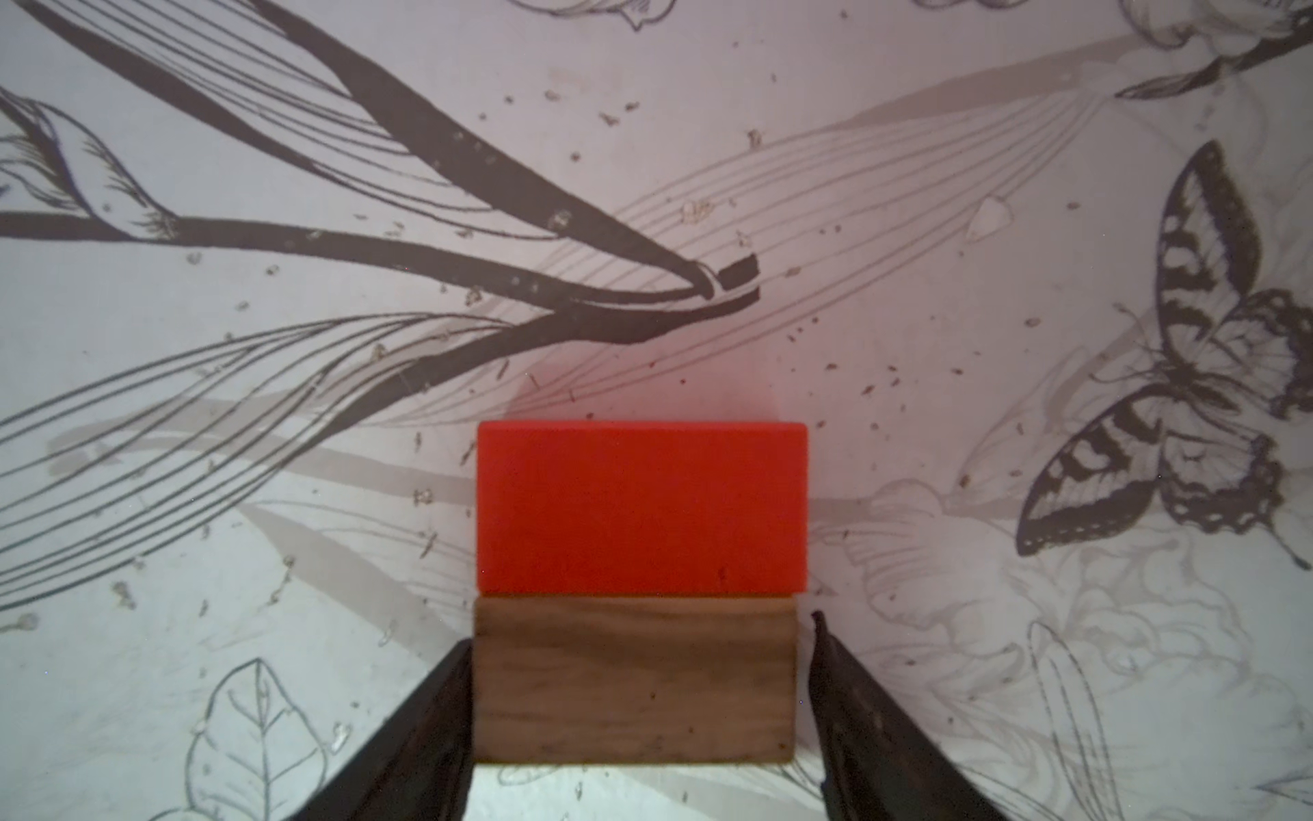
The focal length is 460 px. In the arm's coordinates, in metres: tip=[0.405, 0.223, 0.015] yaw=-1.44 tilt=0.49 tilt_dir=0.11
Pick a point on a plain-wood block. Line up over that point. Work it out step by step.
Plain-wood block: pixel (604, 679)
Going straight down, the gripper lands at: (648, 666)
Error right in the picture ≈ -0.008 m
Error up in the picture ≈ 0.004 m
Picture right, in the arm's axes = (cos(yaw), sin(yaw)) = (cos(-1.44), sin(-1.44)) = (0.130, -0.991)
Picture up, in the arm's axes = (-sin(yaw), cos(yaw)) = (0.991, 0.130)
Move = error right · picture right + error up · picture up = -0.008 · (0.130, -0.991) + 0.004 · (0.991, 0.130) = (0.003, 0.008) m
Target = tip + move = (0.405, 0.223) + (0.003, 0.008) = (0.408, 0.231) m
Distance to move = √(0.003² + 0.008²) = 0.009 m
Lined up before moving (within 0.02 m)? 0.009 < 0.02, so yes
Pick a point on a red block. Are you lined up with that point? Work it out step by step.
Red block: pixel (617, 508)
Going straight down, the gripper lands at: (648, 666)
Error right in the picture ≈ -0.006 m
Error up in the picture ≈ 0.033 m
Picture right, in the arm's axes = (cos(yaw), sin(yaw)) = (cos(-1.44), sin(-1.44)) = (0.130, -0.991)
Picture up, in the arm's axes = (-sin(yaw), cos(yaw)) = (0.991, 0.130)
Move = error right · picture right + error up · picture up = -0.006 · (0.130, -0.991) + 0.033 · (0.991, 0.130) = (0.032, 0.010) m
Target = tip + move = (0.405, 0.223) + (0.032, 0.010) = (0.437, 0.233) m
Distance to move = √(0.032² + 0.010²) = 0.034 m
Lined up (within 0.02 m)? 0.034 ≥ 0.02, so no
